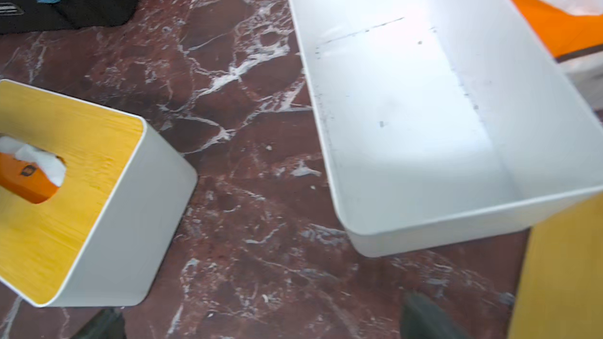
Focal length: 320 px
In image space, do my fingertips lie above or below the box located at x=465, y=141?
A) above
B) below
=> B
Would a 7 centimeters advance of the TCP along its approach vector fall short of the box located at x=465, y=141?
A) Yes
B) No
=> A
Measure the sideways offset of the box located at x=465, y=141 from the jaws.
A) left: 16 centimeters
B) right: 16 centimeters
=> B
